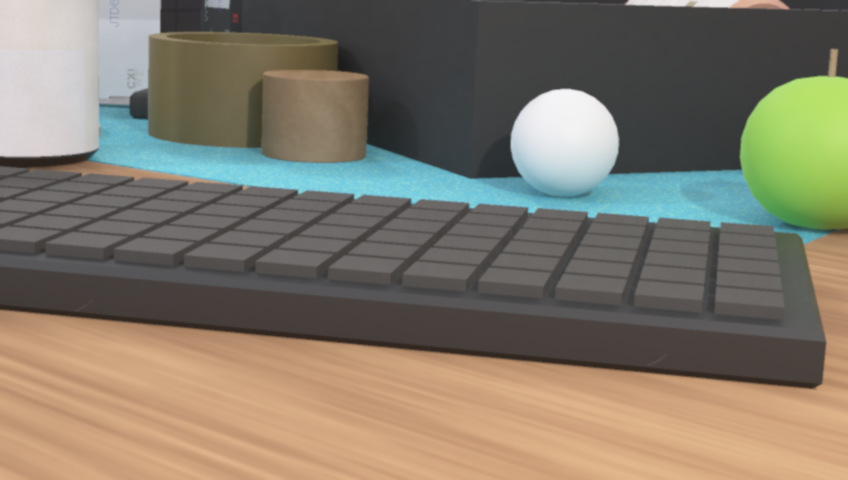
1. Which of the two, the cylinder seen at (314,116) or the keyboard seen at (415,275), is further from the camera? Reply in plain English.
The cylinder lies farther out.
2. Which of the two, the ball seen at (564,143) or pixel (304,62), is further from the camera? Reply in plain English.
Pixel (304,62) lies farther out.
3. Which of the two, pixel (467,146) or pixel (311,244), is further from the camera? Reply in plain English.
Pixel (467,146) lies farther out.
4. Which of the two, pixel (258,82) or pixel (120,302), is further from the camera? Reply in plain English.
Pixel (258,82) lies farther out.
5. Which of the two, pixel (84,133) or pixel (59,350), is further from the camera? Reply in plain English.
Pixel (84,133) lies farther out.
6. How far does the keyboard seen at (415,275) sit from the cylinder seen at (314,116) (cm)? Reply in plain English.
29.7cm
7. Determine the distance from pixel (59,350) to the ball seen at (564,143). (Unit: cm) Reply in plain English.
~27.0cm
